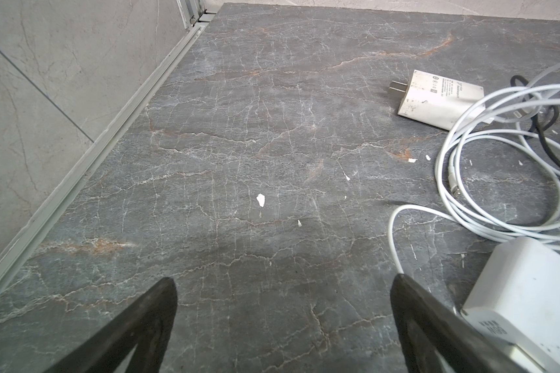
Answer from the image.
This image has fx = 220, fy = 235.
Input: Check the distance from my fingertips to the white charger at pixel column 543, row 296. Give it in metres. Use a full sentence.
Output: The white charger at pixel column 543, row 296 is 0.128 meters away.
